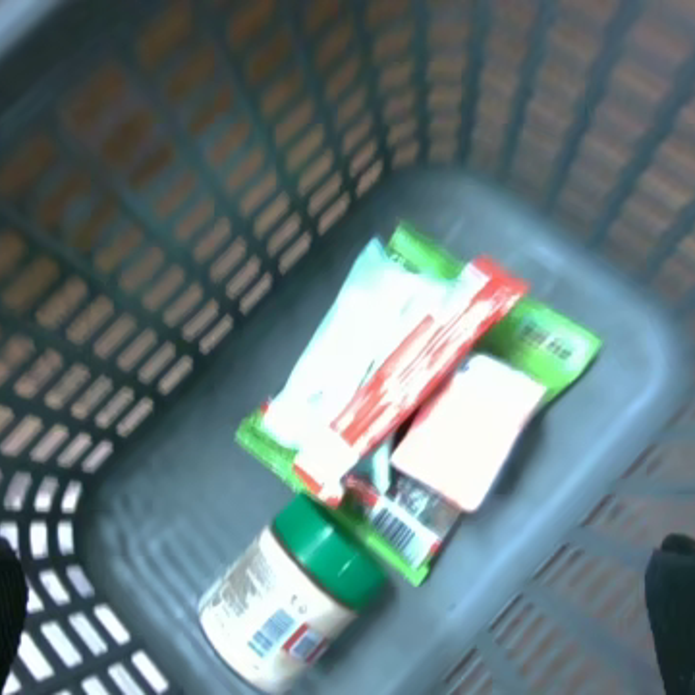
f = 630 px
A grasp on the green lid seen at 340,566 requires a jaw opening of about 26 mm.
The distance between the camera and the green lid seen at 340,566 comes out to 310 mm.
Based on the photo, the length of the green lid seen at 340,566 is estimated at 65 mm.
